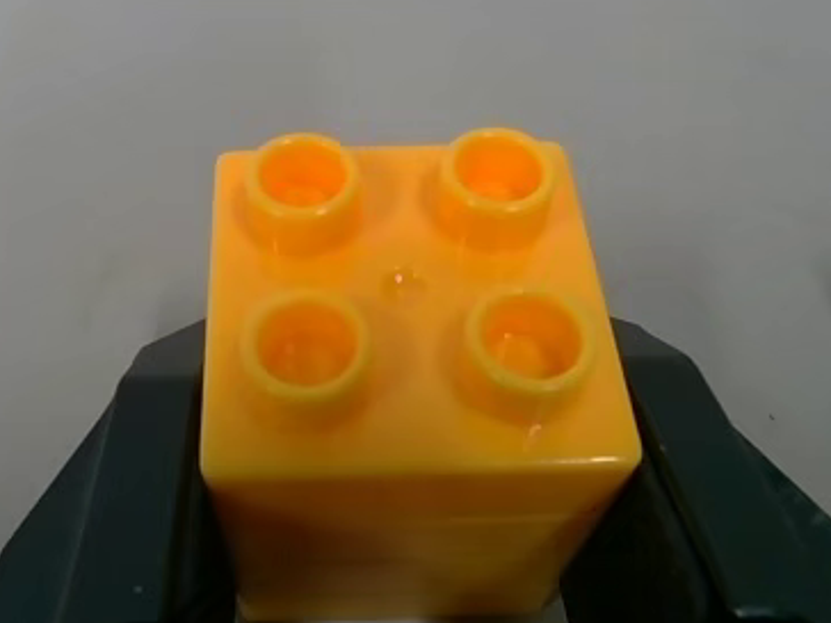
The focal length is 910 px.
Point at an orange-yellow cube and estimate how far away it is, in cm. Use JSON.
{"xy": [423, 439], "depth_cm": 6.5}
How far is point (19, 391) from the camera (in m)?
0.104
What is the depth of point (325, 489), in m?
0.065
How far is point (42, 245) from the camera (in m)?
0.116
